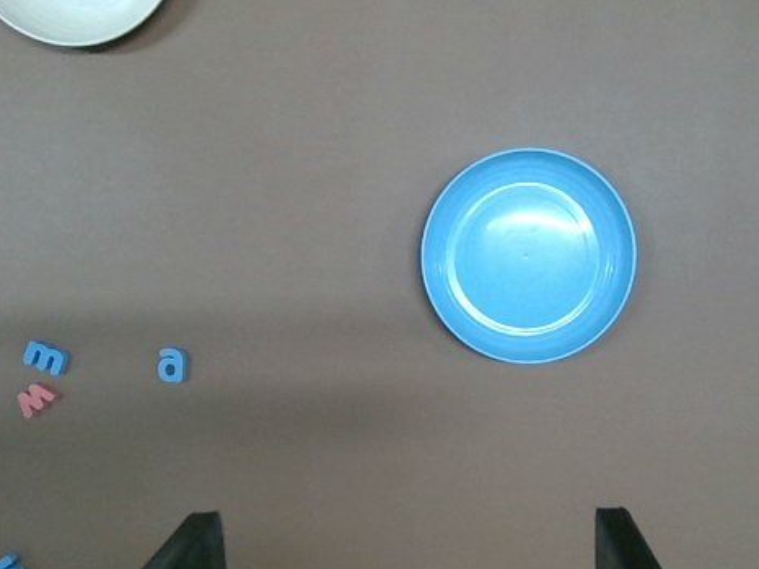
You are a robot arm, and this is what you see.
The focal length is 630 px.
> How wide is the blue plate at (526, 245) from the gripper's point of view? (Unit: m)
~0.196 m
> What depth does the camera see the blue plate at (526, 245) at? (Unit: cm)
~59.4 cm
